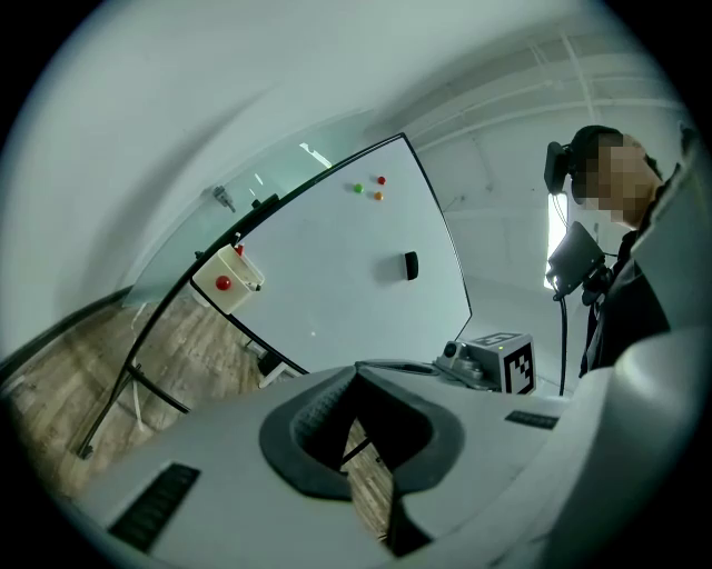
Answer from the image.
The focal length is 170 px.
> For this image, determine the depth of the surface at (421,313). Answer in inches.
29.2 in from the camera.
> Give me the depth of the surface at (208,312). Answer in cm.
Close to 142.1 cm.
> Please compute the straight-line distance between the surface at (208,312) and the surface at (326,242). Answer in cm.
It's about 179.8 cm.
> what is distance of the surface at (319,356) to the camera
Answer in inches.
Estimated at 21.2 in.
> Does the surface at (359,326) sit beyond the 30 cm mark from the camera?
Yep
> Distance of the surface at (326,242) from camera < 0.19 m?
Nope
